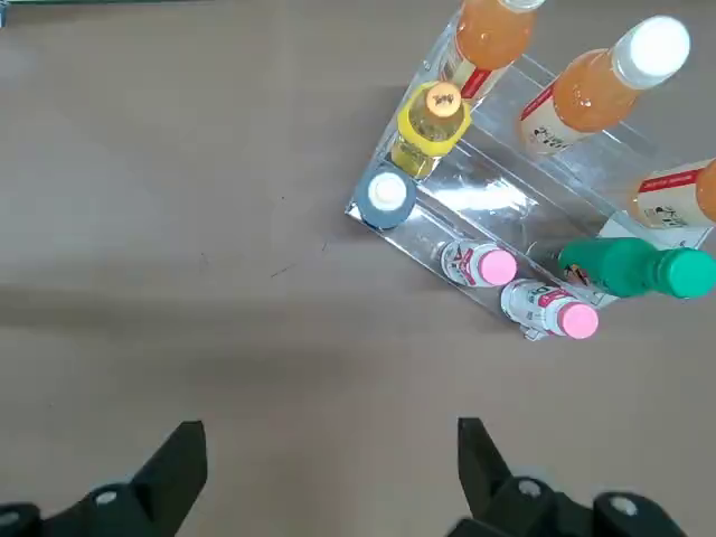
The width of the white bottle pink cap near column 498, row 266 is 0.039 meters.
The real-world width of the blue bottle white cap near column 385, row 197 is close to 0.068 meters.
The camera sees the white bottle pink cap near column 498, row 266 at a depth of 0.471 meters.
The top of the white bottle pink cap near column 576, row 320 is 0.201 meters above the tabletop.
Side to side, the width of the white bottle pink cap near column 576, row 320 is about 0.042 meters.
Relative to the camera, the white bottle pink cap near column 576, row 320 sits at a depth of 0.473 meters.
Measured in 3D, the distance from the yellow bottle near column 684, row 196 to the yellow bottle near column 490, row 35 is 0.228 meters.
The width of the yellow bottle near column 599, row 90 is 0.059 meters.
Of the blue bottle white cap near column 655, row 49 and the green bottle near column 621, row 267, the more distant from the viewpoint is the green bottle.
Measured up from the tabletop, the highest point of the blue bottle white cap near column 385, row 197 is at 0.221 meters.
